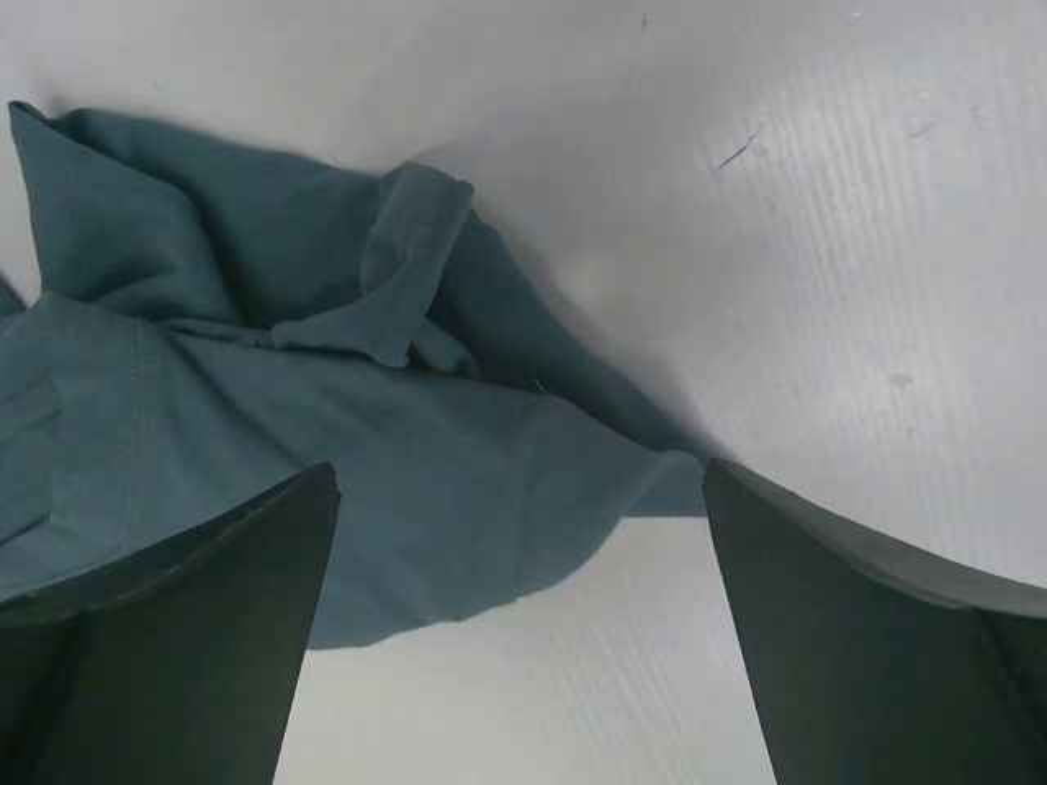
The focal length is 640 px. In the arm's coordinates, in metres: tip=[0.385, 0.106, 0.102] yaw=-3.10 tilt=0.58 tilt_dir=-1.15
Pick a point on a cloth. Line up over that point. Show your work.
Cloth: pixel (180, 229)
Spot straight below the gripper: (565, 394)
Error right in the picture ≈ -0.135 m
Error up in the picture ≈ 0.049 m
Picture right, in the arm's axes = (cos(yaw), sin(yaw)) = (cos(-3.10), sin(-3.10)) = (-0.999, -0.042)
Picture up, in the arm's axes = (-sin(yaw), cos(yaw)) = (0.042, -0.999)
Move = error right × picture right + error up × picture up = -0.135 × (-0.999, -0.042) + 0.049 × (0.042, -0.999) = (0.137, -0.043) m
Goal = tip + move = (0.385, 0.106) + (0.137, -0.043) = (0.522, 0.063) m
Length of the move = √(0.137² + (-0.043)²) = 0.144 m
Already lined up (within 0.02 m)? 0.144 ≥ 0.02, so no
